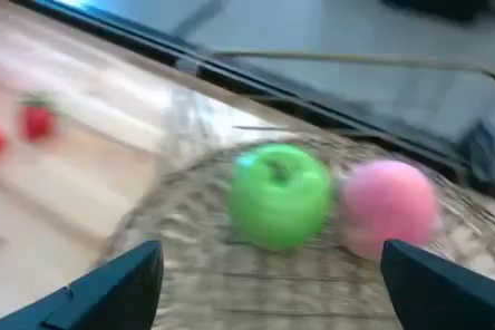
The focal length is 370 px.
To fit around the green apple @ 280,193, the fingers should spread 7.2 cm.
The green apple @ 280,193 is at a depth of 25.0 cm.
